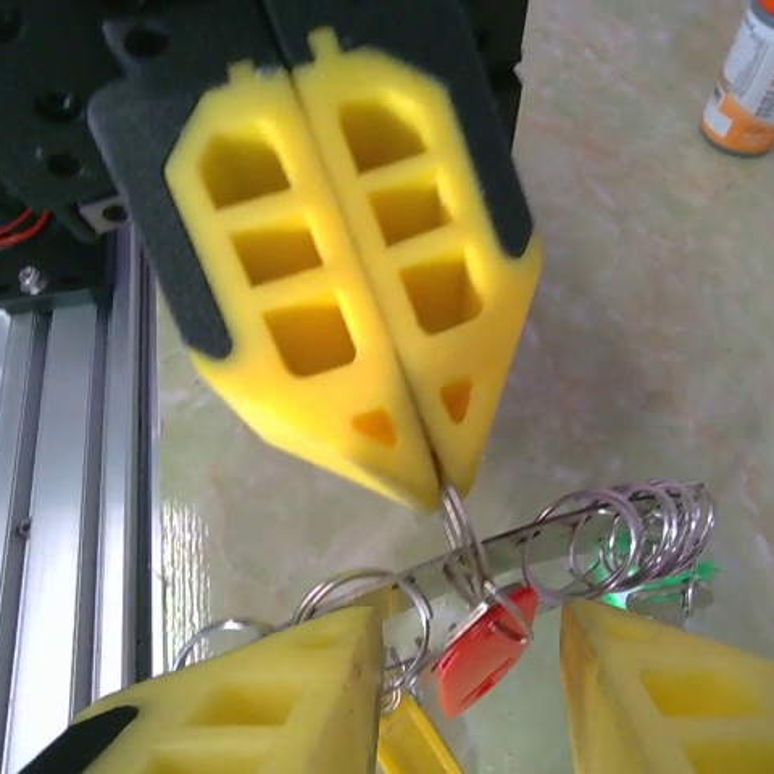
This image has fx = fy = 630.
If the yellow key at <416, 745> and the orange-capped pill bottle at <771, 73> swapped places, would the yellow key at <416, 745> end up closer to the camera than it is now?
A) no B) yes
A
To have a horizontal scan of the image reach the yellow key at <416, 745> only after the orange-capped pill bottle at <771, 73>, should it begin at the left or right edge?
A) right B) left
A
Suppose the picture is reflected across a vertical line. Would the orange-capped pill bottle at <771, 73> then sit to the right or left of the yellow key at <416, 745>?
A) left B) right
A
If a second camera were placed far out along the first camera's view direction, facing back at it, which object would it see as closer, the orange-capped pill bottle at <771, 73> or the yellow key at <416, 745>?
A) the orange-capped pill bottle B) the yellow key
A
